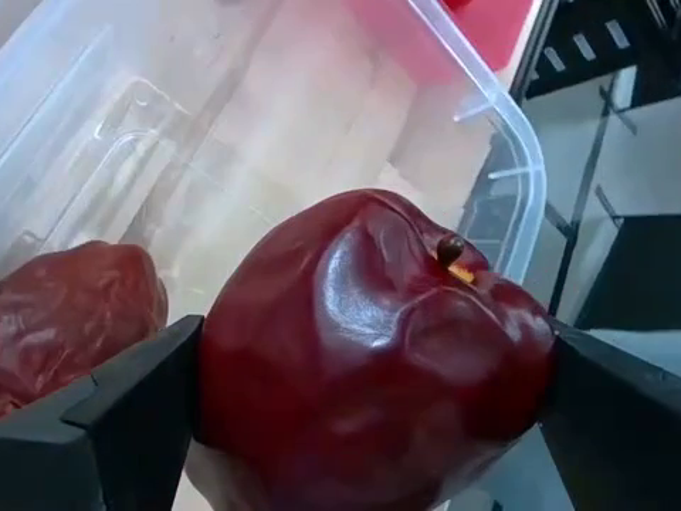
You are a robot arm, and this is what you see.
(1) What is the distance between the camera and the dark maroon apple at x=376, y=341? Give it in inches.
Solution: 3.0 in
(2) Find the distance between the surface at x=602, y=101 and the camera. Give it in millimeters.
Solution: 2422 mm
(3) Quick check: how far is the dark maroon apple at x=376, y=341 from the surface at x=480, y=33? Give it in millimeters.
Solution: 376 mm
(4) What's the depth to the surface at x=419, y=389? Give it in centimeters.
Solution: 7.7 cm
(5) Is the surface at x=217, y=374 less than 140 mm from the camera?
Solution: yes
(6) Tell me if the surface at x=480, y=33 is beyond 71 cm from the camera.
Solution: no
